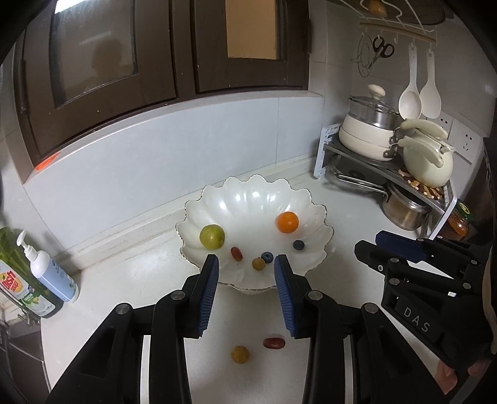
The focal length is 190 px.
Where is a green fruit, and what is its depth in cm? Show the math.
Pixel: (211, 237)
Opposite edges: (199, 237), (225, 237)
Size in the image = 225 - 199 = 26 px
Actual size ≈ 4.7 cm
Distance from the camera = focal length · actual size / size in the image = 190 · 4.7 / 26 = 34.3 cm
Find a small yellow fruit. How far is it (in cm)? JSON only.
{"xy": [239, 354], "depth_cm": 20.8}
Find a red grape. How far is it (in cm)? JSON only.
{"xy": [273, 342], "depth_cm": 22.6}
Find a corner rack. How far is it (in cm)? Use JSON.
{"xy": [388, 162], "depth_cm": 38.3}
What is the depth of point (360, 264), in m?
0.330
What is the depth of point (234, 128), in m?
0.383
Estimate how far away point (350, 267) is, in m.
0.328
